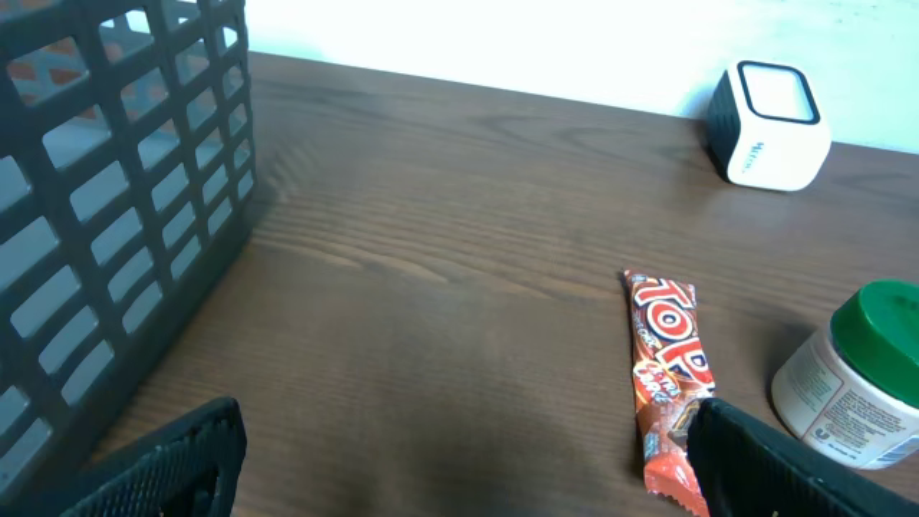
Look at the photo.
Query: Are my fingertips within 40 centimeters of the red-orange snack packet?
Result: Yep
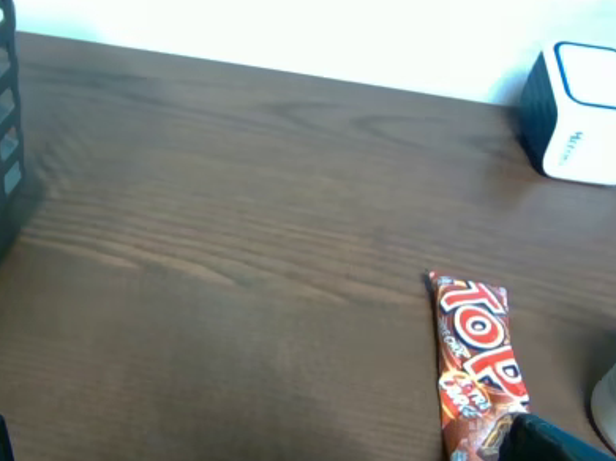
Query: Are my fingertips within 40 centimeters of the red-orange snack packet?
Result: Yep
